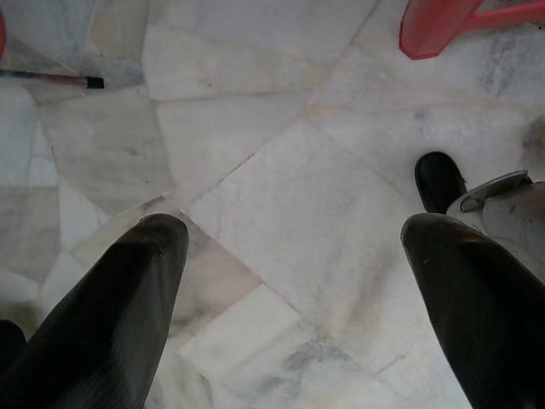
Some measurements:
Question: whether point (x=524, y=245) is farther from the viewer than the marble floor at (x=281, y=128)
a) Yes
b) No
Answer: b

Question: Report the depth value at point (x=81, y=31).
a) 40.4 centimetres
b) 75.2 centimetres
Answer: b

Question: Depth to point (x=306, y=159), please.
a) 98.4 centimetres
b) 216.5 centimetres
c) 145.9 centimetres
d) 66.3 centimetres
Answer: d

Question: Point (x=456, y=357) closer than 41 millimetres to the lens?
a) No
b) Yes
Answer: a

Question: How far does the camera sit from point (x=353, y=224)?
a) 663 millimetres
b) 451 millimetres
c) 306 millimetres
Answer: a

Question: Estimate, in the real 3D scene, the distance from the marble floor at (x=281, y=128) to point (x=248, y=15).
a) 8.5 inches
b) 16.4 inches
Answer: a

